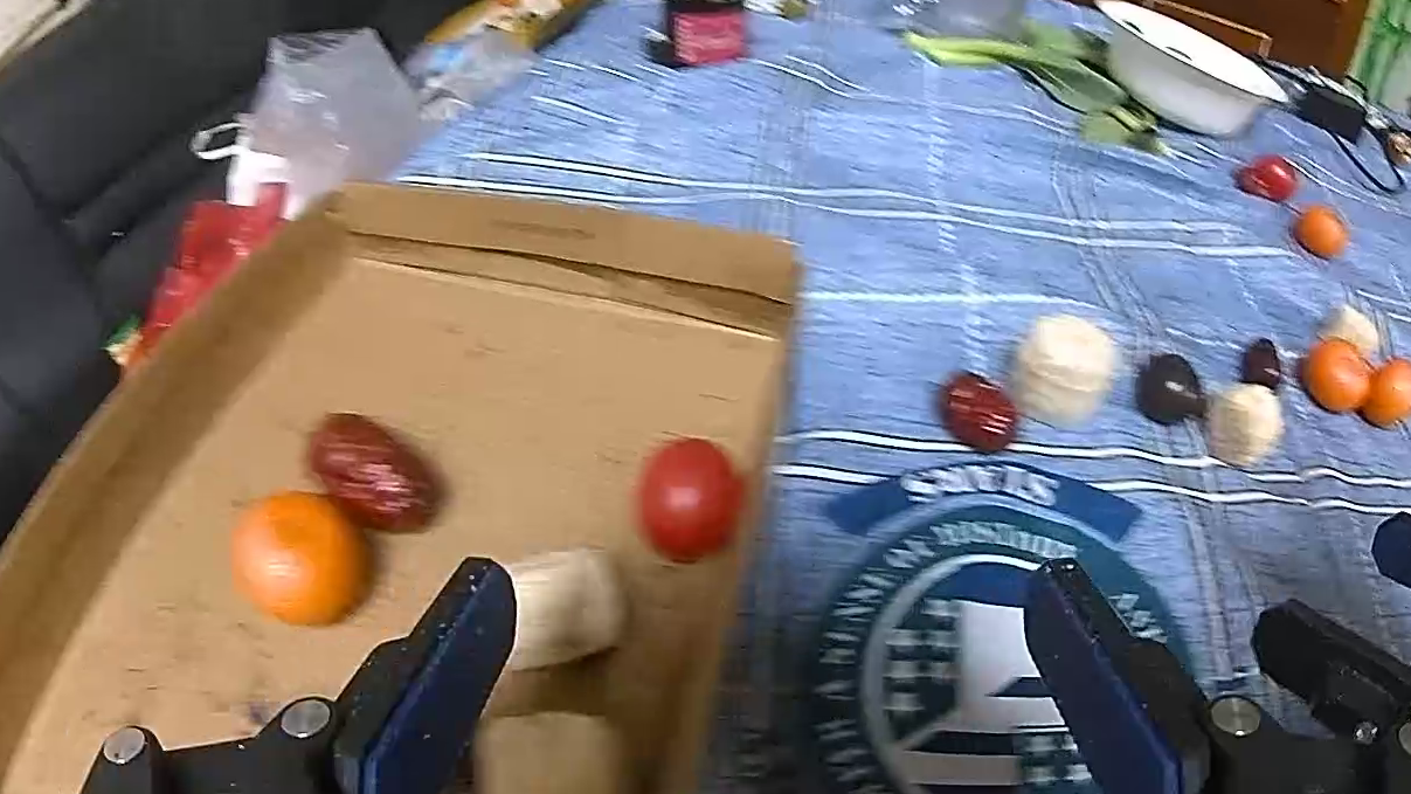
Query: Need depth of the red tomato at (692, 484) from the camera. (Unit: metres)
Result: Roughly 0.181 m
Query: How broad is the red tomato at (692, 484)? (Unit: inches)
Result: Roughly 1.1 in
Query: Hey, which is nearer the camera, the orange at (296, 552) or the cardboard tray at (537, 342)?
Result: The orange
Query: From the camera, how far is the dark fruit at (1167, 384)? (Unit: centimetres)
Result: Roughly 23.2 cm
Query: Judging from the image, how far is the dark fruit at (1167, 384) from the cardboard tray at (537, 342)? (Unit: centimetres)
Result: Roughly 22.9 cm
